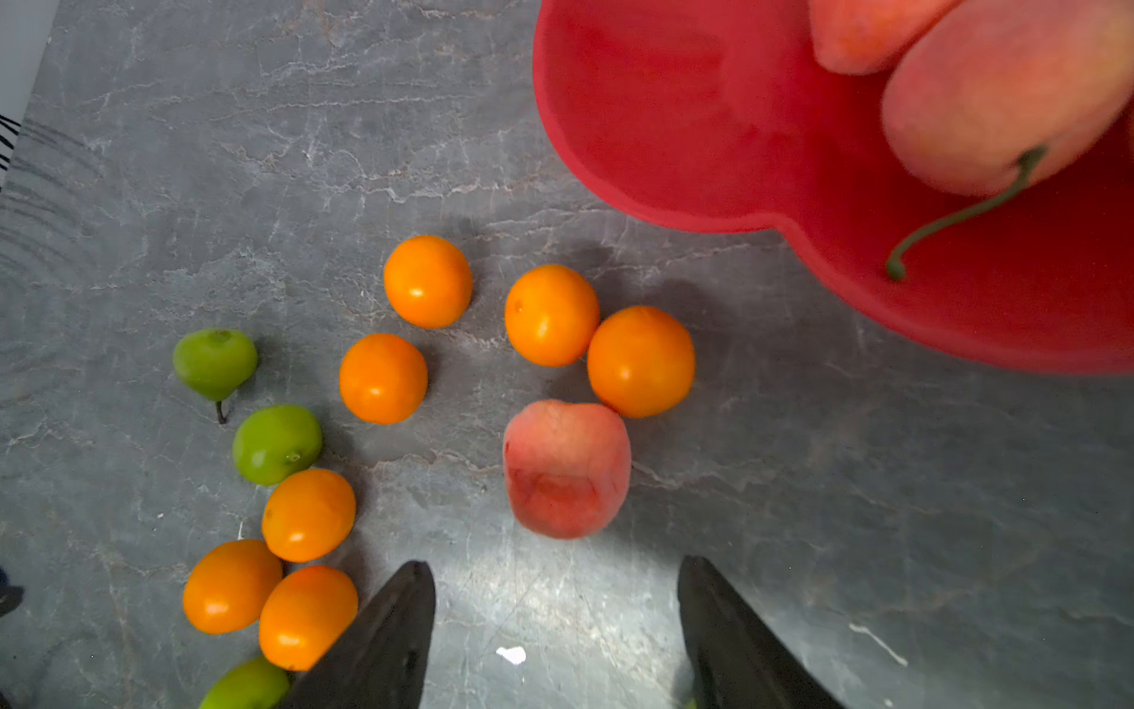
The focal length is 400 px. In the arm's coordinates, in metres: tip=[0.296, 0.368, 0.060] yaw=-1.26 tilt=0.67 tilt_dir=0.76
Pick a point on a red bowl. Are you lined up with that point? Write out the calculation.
Red bowl: pixel (705, 123)
Spot straight below the gripper: (602, 524)
Offset right in the image ≈ 0.040 m
Offset up in the image ≈ 0.125 m
Image right, in the arm's axes = (cos(yaw), sin(yaw)) = (cos(-1.26), sin(-1.26)) = (0.306, -0.952)
Image up, in the arm's axes = (-sin(yaw), cos(yaw)) = (0.952, 0.306)
Move = offset right * image right + offset up * image up = 0.040 * (0.306, -0.952) + 0.125 * (0.952, 0.306) = (0.131, 0.000) m
Goal = tip + move = (0.296, 0.368) + (0.131, 0.000) = (0.427, 0.368) m
Length of the move = sqrt(0.131^2 + 0.000^2) = 0.131 m
Lined up (within 0.02 m)? 0.131 >= 0.02, so no
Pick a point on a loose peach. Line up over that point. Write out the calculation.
Loose peach: pixel (567, 470)
Spot straight below the gripper: (602, 524)
Offset right in the image ≈ -0.001 m
Offset up in the image ≈ 0.022 m
Image right, in the arm's axes = (cos(yaw), sin(yaw)) = (cos(-1.26), sin(-1.26)) = (0.306, -0.952)
Image up, in the arm's axes = (-sin(yaw), cos(yaw)) = (0.952, 0.306)
Move = offset right * image right + offset up * image up = -0.001 * (0.306, -0.952) + 0.022 * (0.952, 0.306) = (0.021, 0.008) m
Goal = tip + move = (0.296, 0.368) + (0.021, 0.008) = (0.317, 0.376) m
Length of the move = sqrt(0.021^2 + 0.008^2) = 0.022 m
Lined up to begin with (within 0.02 m)? 0.022 >= 0.02, so no
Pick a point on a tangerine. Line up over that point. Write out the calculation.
Tangerine: pixel (639, 363)
Spot straight below the gripper: (602, 524)
Offset right in the image ≈ 0.018 m
Offset up in the image ≈ 0.050 m
Image right, in the arm's axes = (cos(yaw), sin(yaw)) = (cos(-1.26), sin(-1.26)) = (0.306, -0.952)
Image up, in the arm's axes = (-sin(yaw), cos(yaw)) = (0.952, 0.306)
Move = offset right * image right + offset up * image up = 0.018 * (0.306, -0.952) + 0.050 * (0.952, 0.306) = (0.053, -0.002) m
Goal = tip + move = (0.296, 0.368) + (0.053, -0.002) = (0.349, 0.366) m
Length of the move = sqrt(0.053^2 + (-0.002)^2) = 0.053 m
Lined up to begin with (within 0.02 m)? 0.053 >= 0.02, so no
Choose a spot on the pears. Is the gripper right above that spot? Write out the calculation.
Pears: pixel (276, 444)
Spot straight below the gripper: (602, 524)
Offset right in the image ≈ -0.126 m
Offset up in the image ≈ 0.024 m
Image right, in the arm's axes = (cos(yaw), sin(yaw)) = (cos(-1.26), sin(-1.26)) = (0.306, -0.952)
Image up, in the arm's axes = (-sin(yaw), cos(yaw)) = (0.952, 0.306)
Move = offset right * image right + offset up * image up = -0.126 * (0.306, -0.952) + 0.024 * (0.952, 0.306) = (-0.016, 0.127) m
Goal = tip + move = (0.296, 0.368) + (-0.016, 0.127) = (0.280, 0.495) m
Length of the move = sqrt((-0.016)^2 + 0.127^2) = 0.128 m
Lined up (within 0.02 m)? 0.128 >= 0.02, so no
